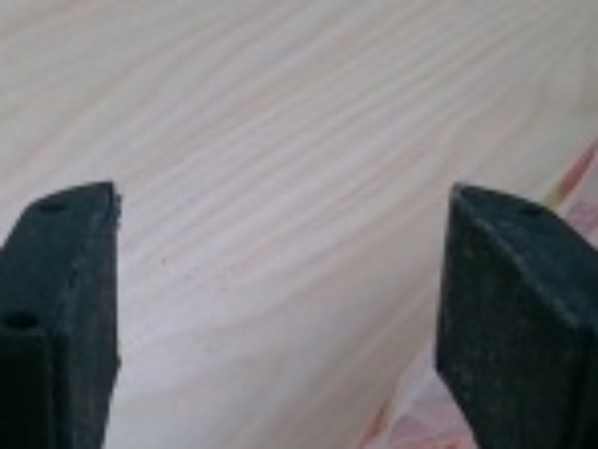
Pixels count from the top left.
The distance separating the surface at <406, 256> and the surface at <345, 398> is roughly 6.6 centimeters.
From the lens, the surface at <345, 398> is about 27.4 centimeters away.
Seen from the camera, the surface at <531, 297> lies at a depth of 8.9 centimeters.
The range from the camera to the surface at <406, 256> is 31.9 centimeters.
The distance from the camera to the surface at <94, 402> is 9.6 centimeters.
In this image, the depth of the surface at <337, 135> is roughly 35.3 centimeters.
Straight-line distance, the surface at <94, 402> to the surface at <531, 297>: 4.8 centimeters.
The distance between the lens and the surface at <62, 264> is 9.0 centimeters.
